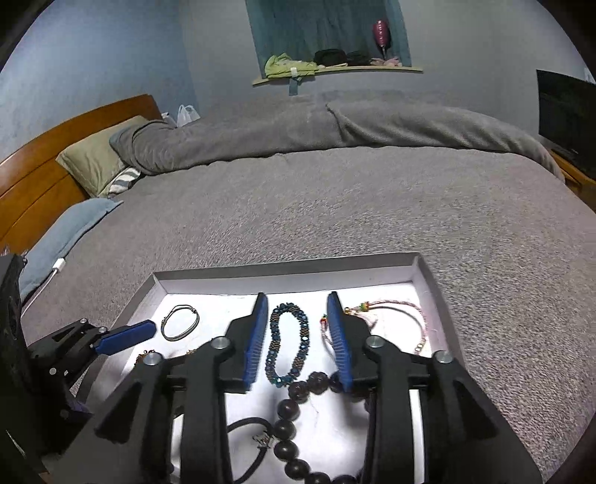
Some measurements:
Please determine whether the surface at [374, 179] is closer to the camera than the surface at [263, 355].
no

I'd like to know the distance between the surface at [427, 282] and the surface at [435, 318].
0.031 meters

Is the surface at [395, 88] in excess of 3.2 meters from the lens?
no

